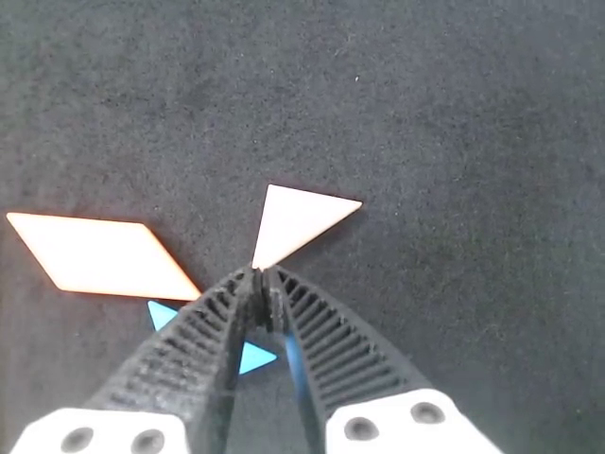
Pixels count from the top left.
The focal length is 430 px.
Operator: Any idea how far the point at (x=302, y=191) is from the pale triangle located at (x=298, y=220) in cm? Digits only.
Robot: 1.4
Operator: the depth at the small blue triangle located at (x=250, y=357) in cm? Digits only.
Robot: 14.7
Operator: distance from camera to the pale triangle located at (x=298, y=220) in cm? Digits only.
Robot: 15.6
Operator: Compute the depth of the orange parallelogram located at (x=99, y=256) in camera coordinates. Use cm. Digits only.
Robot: 15.0
